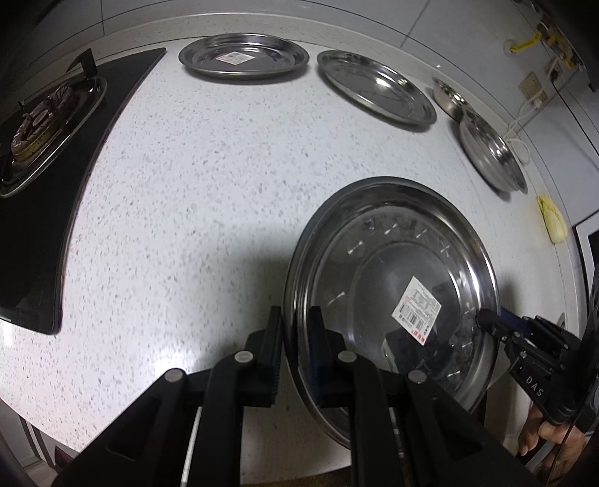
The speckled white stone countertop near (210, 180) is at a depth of 0.17 m.
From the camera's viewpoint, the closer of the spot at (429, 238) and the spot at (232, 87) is the spot at (429, 238).
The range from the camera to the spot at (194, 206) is 0.16 m.
